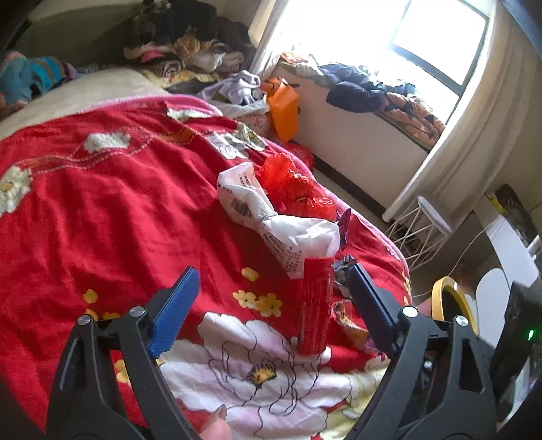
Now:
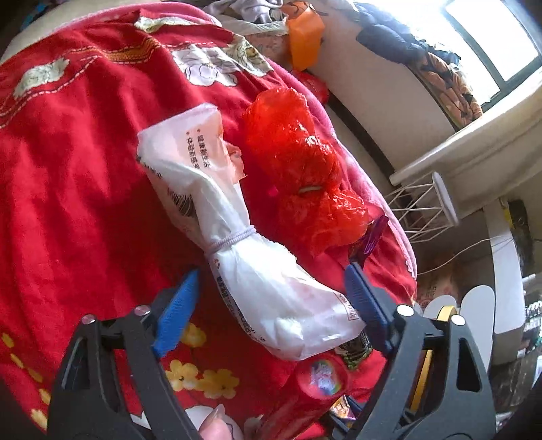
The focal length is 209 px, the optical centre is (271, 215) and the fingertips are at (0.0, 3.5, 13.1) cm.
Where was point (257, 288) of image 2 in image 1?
[283, 227]
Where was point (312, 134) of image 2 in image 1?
[296, 172]
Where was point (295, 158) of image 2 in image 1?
[290, 185]
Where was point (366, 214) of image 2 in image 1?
[333, 205]
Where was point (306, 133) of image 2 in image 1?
[293, 172]
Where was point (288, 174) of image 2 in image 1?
[288, 193]
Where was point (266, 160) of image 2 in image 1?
[276, 189]
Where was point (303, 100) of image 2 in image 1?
[289, 158]
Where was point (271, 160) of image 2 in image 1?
[278, 189]
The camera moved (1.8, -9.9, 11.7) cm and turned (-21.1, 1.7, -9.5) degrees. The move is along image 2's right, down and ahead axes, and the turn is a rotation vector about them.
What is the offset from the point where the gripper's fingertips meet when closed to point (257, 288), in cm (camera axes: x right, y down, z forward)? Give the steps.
Match in image 1: (283, 227)
Lens distortion: small
Without the rotation = (283, 227) rotated by (21.1, -1.7, 9.5) degrees = (282, 150)
Parallax in y = 150 − 288 = -138 px
Pixels from centre = 150 − 215 = -65 px
Depth = (focal length × move down − pixels from centre × move ahead) / parallax = (209 × (-9.9) − (-65) × 11.7) / (-138) = (-2069.1 − (-760.5)) / (-138) = -1308.6 / (-138) = 9.5 cm
Right of the camera ≈ -0.7 cm
Down from the camera ≈ 3.5 cm
From the fingertips = (right, down, depth) − fingertips = (-0.7, 3.5, 9.5) − (0.0, 3.5, 13.1) = (-0.7, 0.0, -3.6) cm
Is that point where the fingertips would close? maybe
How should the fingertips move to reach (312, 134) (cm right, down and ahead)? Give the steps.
Match in image 1: (296, 172)
Lens distortion: too large to triangulate
Depth by eye ≈ 13.9 cm
Right of the camera ≈ 3.0 cm
Down from the camera ≈ -5.8 cm
From the fingertips = (right, down, depth) − fingertips = (3.0, -5.8, 13.9) − (0.0, 3.5, 13.1) = (3.0, -9.3, 0.8) cm
Is that point where the fingertips would close? no
